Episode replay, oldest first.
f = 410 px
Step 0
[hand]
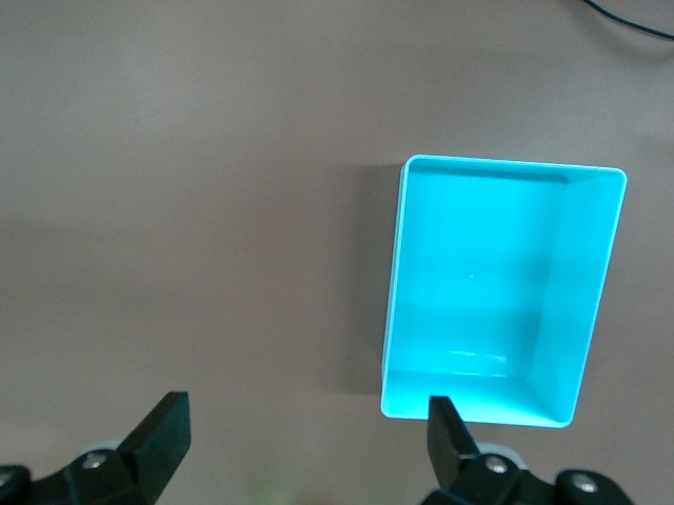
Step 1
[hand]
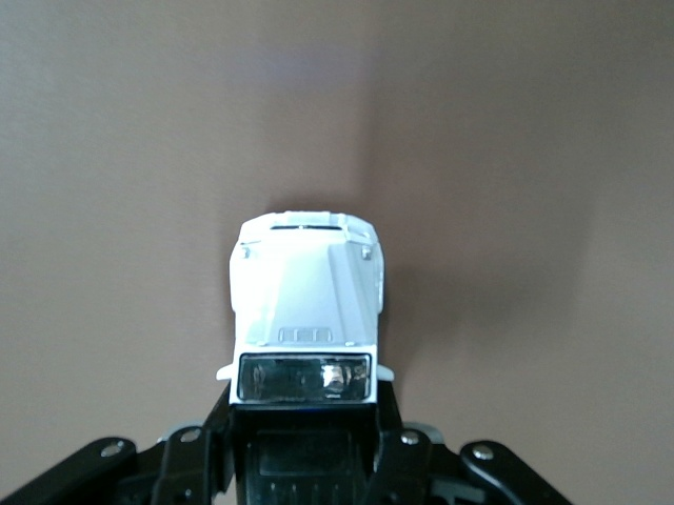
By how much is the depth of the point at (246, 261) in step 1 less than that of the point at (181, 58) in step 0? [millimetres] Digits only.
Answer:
379
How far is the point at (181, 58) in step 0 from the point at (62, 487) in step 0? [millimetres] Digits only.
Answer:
528
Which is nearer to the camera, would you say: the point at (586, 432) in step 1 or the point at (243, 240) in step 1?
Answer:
point at (243, 240) in step 1
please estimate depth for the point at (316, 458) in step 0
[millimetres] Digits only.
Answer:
638
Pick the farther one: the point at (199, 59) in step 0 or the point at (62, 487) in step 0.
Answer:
point at (199, 59) in step 0
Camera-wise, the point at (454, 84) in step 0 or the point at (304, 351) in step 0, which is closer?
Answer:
point at (454, 84) in step 0
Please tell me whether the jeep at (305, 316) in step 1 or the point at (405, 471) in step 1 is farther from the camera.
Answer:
jeep at (305, 316) in step 1
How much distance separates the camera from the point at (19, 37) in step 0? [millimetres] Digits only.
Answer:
506
